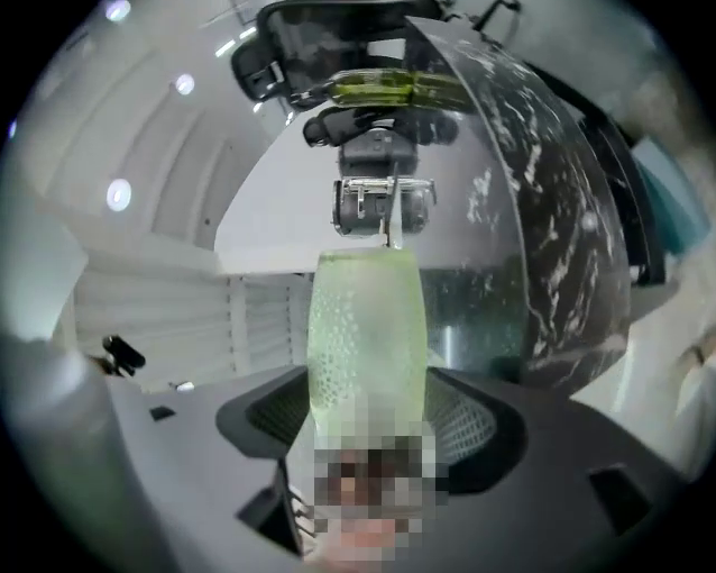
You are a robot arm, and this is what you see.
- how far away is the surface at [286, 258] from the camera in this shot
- Roughly 1.45 m from the viewpoint.
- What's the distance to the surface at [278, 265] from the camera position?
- 1.46 m, roughly.
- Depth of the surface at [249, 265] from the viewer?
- It's roughly 1.48 m from the lens.
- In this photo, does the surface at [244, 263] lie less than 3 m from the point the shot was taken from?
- Yes.
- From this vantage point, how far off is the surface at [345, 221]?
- 1.59 m, roughly.
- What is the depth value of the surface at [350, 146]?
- About 1.58 m.
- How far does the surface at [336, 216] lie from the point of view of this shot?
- Close to 1.57 m.
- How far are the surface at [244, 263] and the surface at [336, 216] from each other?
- They're about 1.02 m apart.
